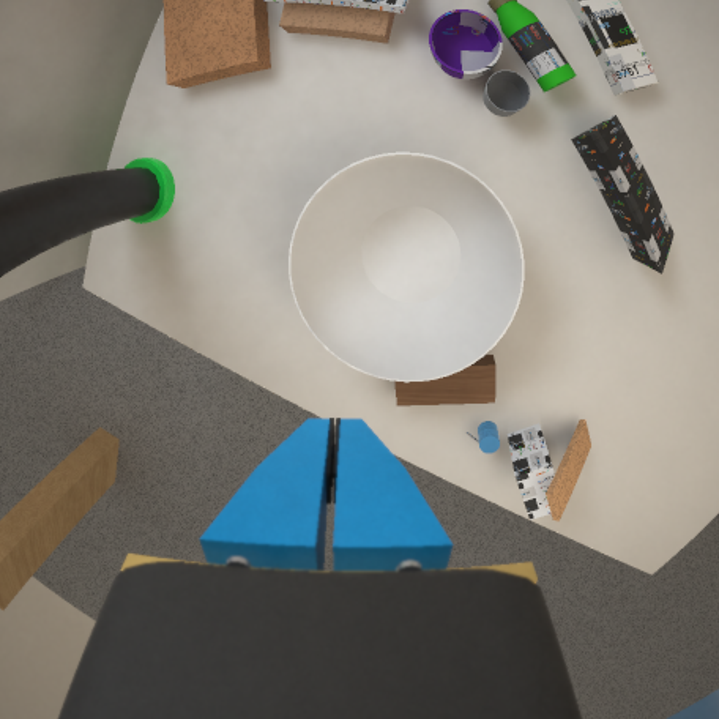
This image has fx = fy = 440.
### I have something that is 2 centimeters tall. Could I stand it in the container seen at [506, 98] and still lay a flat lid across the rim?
Yes

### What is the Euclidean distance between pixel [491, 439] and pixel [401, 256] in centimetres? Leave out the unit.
25

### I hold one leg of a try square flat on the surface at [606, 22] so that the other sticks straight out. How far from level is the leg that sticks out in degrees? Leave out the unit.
90

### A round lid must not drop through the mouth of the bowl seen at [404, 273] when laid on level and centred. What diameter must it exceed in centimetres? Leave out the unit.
22

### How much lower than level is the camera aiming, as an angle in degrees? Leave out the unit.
64

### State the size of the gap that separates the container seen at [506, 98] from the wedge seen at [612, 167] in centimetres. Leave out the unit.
7

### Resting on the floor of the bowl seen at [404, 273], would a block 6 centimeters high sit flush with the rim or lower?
Yes

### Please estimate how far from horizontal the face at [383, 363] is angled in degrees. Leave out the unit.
77

